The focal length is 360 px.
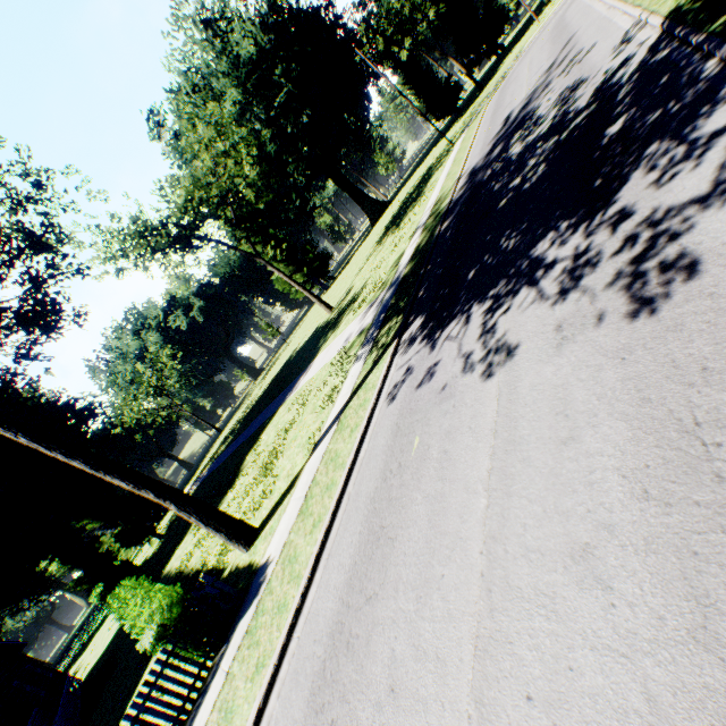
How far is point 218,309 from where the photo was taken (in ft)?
237

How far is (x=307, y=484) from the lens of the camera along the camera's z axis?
10.5 meters

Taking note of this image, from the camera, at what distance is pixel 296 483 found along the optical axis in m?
11.5

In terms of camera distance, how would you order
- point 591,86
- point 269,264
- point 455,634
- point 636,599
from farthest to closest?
point 269,264 > point 591,86 > point 455,634 > point 636,599

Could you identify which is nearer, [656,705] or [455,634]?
[656,705]

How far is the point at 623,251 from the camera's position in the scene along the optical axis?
5.47 m

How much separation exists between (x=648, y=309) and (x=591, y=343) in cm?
72

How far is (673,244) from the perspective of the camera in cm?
475

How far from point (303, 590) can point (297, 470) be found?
571 centimetres

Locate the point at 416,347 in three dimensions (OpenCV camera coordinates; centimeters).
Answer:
(152, -43, 1027)

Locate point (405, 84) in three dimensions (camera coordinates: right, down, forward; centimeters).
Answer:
(674, -4411, 5750)

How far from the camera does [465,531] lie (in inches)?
185

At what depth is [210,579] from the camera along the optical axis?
9320 mm

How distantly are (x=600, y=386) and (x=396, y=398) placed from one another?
17.6ft

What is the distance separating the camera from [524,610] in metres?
3.48

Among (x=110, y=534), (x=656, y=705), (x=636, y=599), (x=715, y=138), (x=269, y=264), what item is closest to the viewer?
(x=656, y=705)

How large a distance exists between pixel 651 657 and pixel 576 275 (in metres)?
5.22

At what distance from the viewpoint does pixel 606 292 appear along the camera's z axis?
5242 millimetres

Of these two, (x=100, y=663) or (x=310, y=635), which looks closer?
(x=310, y=635)

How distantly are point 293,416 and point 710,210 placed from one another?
17.0 m

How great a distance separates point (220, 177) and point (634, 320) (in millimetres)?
36671

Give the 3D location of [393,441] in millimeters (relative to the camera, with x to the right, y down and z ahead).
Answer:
(660, 1731, 7969)

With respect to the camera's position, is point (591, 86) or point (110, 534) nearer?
point (591, 86)
